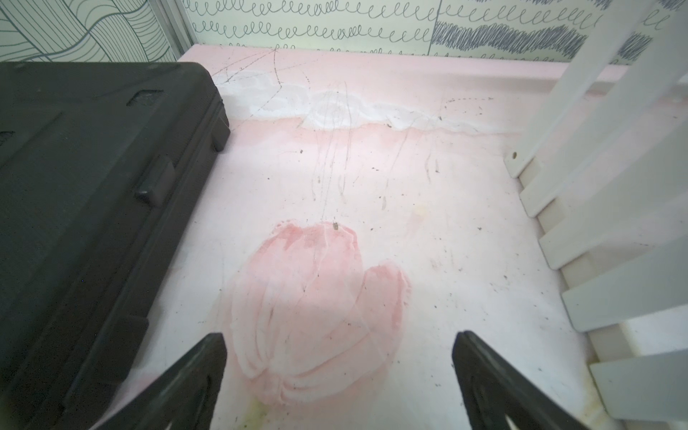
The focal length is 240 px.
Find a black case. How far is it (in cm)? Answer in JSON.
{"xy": [113, 135], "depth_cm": 14.6}
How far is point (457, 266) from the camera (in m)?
0.165
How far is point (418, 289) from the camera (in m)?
0.156
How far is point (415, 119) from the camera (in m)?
0.259
